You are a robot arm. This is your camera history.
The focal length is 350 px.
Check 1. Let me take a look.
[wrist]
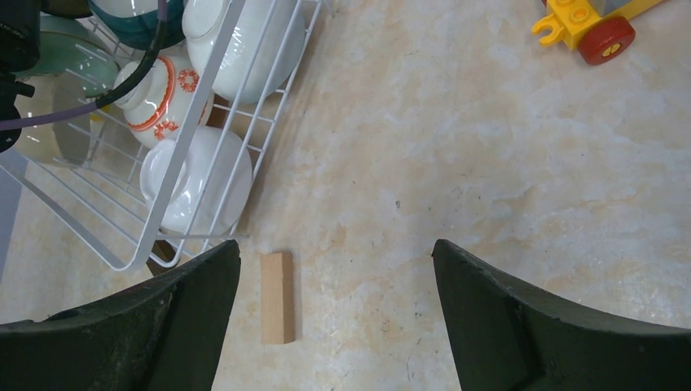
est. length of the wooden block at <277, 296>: 7.5 centimeters
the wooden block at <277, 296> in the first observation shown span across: 2.9 centimeters
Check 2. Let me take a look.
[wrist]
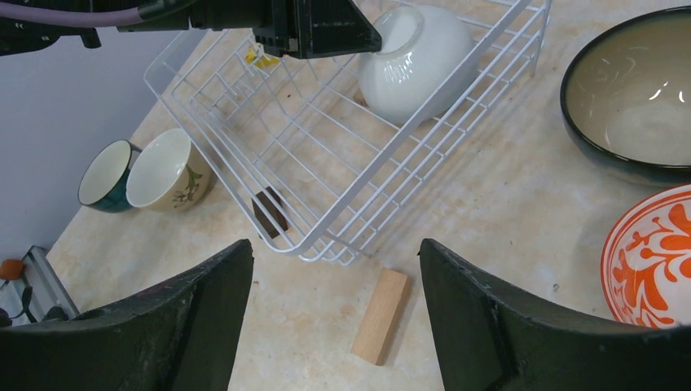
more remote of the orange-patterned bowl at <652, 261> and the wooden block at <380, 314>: the wooden block
